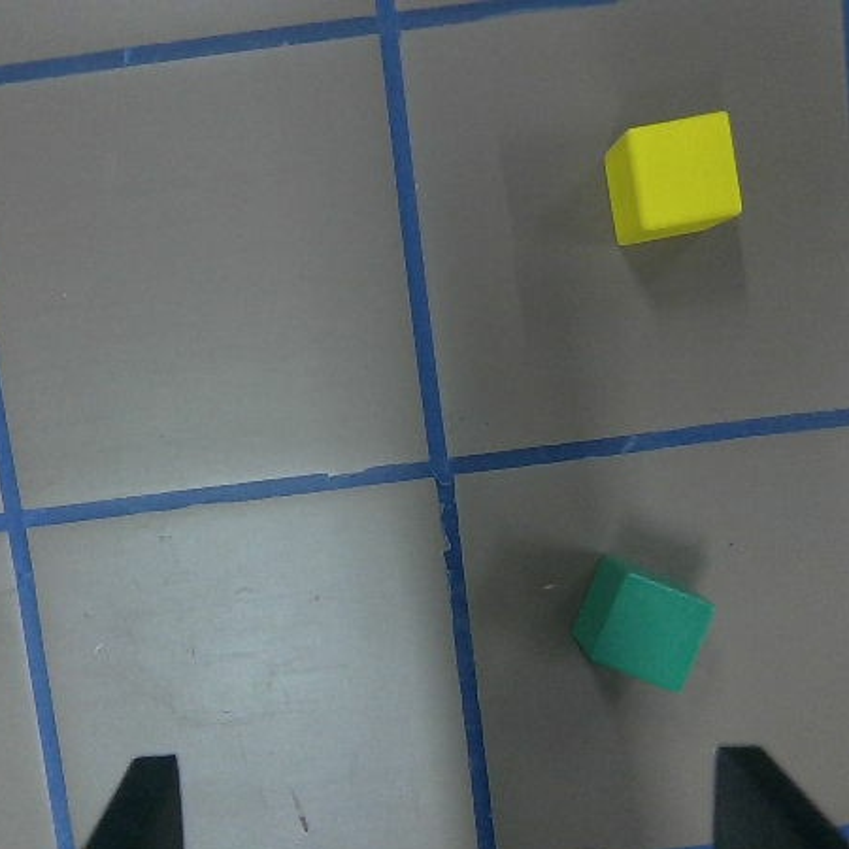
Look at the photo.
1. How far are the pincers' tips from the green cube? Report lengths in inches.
12.4 inches
